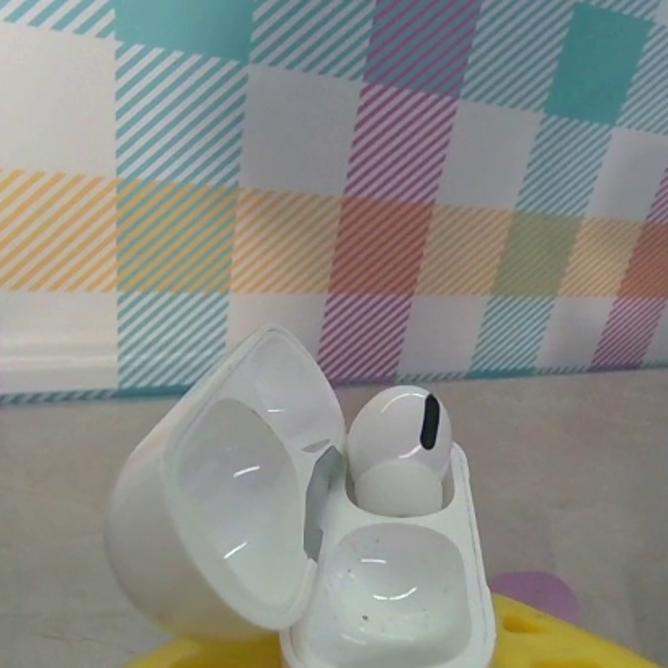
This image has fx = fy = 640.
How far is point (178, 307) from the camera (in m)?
0.524
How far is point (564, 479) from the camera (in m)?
0.539
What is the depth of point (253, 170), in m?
0.492
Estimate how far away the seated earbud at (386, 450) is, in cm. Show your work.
Real span ≈ 1.4 cm
Edges: (348, 450), (449, 450)
Apparent span = 449 - 348 = 101 px
Distance from the camera = focal length × real span / apparent span = 640 × 1.4 / 101 = 8.9 cm
